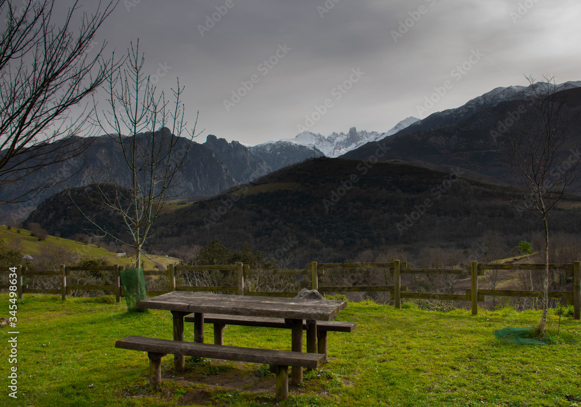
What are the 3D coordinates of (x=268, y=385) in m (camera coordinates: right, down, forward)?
(-0.24, 2.01, 3.91)

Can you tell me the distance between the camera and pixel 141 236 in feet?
27.8

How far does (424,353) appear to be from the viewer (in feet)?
16.1

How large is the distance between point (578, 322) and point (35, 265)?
3874 centimetres

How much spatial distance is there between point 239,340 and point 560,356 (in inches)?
177

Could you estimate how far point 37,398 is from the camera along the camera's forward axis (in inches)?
141

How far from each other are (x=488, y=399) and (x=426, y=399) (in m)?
0.59

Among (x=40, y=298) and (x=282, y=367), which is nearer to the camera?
(x=282, y=367)

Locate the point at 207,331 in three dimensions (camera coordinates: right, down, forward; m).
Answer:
(-1.50, 2.32, 6.41)

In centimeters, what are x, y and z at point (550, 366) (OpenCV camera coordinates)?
(314, 196, 426)

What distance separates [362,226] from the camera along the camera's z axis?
7831 centimetres

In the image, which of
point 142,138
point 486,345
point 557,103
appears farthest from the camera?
point 142,138

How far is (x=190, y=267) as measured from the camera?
28.7ft

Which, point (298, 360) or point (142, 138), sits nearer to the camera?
point (298, 360)

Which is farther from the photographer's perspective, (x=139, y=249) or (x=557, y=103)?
(x=139, y=249)

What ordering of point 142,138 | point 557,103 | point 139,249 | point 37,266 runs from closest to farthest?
point 557,103 → point 139,249 → point 142,138 → point 37,266

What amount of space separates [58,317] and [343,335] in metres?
6.48

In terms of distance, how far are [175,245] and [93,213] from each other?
79.5 ft

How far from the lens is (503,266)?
730 centimetres

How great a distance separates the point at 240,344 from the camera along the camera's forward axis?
5.45 meters

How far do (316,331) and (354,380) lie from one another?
67 cm

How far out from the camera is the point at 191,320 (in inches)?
185

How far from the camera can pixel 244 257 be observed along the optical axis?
2492 cm
